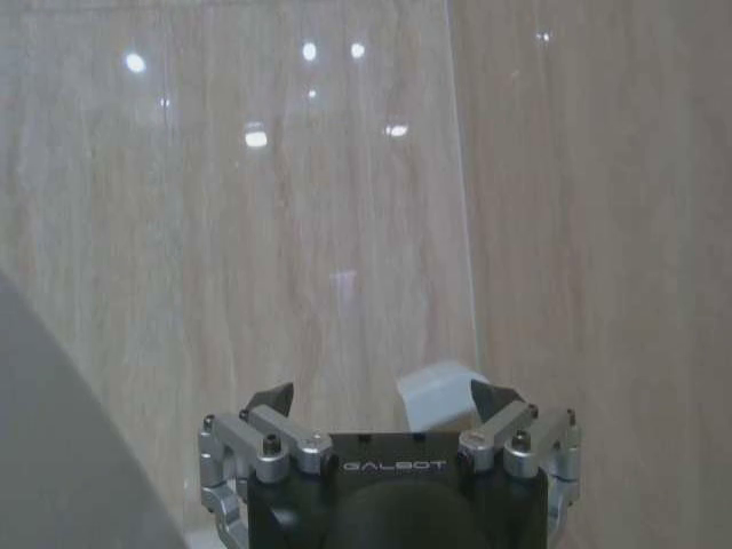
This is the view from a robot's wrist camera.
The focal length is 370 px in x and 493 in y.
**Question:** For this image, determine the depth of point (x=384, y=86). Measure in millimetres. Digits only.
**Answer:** 534

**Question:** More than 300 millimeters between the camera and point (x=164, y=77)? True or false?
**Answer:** true

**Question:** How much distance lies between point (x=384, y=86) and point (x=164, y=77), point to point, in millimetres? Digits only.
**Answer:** 309

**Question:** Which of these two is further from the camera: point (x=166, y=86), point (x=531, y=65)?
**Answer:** point (x=166, y=86)

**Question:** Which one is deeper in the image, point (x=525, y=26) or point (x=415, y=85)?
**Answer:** point (x=415, y=85)

